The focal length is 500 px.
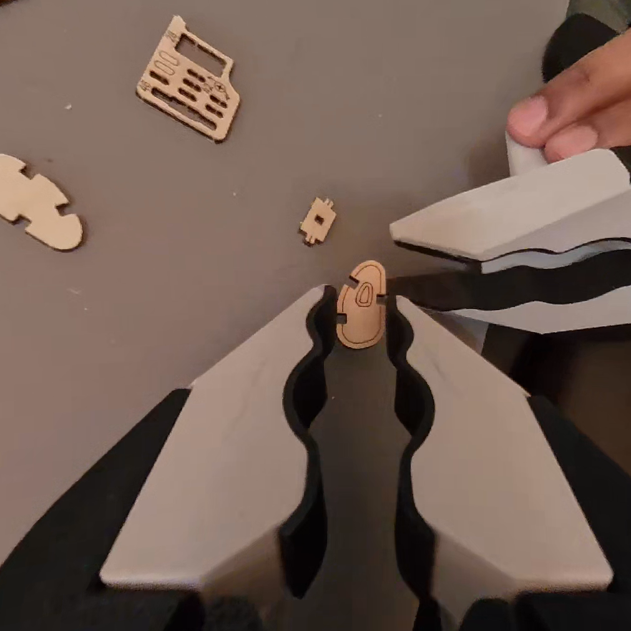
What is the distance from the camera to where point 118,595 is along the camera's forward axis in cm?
6.3

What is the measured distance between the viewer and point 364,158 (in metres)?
0.21

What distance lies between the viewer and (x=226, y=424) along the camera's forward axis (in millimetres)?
89

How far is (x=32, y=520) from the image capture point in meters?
0.12

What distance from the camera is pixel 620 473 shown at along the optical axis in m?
0.07

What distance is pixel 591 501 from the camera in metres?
0.07

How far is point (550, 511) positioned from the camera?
68mm

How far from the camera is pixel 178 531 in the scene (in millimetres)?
70
